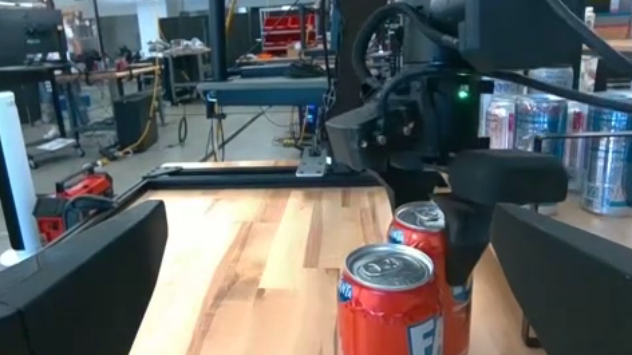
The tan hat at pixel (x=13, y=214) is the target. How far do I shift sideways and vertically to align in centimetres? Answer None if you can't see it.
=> None
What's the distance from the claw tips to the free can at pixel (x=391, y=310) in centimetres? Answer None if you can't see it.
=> 15.7 cm.
